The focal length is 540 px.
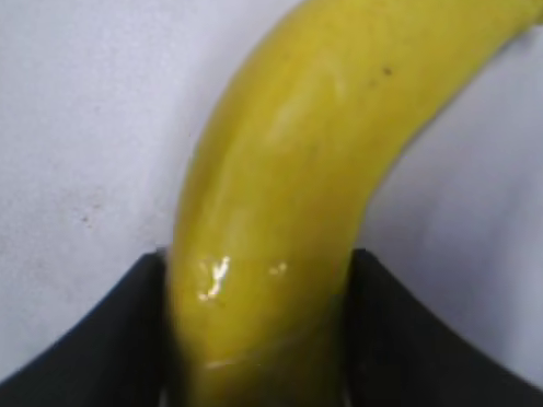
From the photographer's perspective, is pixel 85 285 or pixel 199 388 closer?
pixel 199 388

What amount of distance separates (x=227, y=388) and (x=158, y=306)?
2.2 centimetres

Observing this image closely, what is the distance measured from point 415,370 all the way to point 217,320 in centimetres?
3.2

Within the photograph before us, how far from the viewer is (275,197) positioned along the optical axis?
0.280 ft

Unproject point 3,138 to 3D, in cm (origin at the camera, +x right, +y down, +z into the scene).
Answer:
(-5.7, -1.4, 11.5)

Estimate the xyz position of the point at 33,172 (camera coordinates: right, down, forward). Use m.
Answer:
(-0.052, -0.007, 0.116)

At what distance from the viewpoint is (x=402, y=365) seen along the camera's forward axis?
81 millimetres

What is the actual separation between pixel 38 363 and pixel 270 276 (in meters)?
0.036

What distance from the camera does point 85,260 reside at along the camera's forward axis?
119 millimetres

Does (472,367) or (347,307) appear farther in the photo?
(347,307)

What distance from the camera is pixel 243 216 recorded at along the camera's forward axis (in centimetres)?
8.6

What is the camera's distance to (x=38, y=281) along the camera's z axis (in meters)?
0.120

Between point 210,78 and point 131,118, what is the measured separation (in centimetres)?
1.9

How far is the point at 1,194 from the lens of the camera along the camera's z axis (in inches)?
4.59

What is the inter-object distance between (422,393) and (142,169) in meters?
0.073

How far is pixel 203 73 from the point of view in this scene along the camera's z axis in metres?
0.114

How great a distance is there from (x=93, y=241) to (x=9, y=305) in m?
0.024

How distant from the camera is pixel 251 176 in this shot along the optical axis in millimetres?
85

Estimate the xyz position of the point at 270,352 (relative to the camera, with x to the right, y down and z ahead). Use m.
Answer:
(0.000, 0.025, 0.091)

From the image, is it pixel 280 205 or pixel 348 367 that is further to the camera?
pixel 348 367

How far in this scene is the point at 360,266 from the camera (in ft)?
0.360
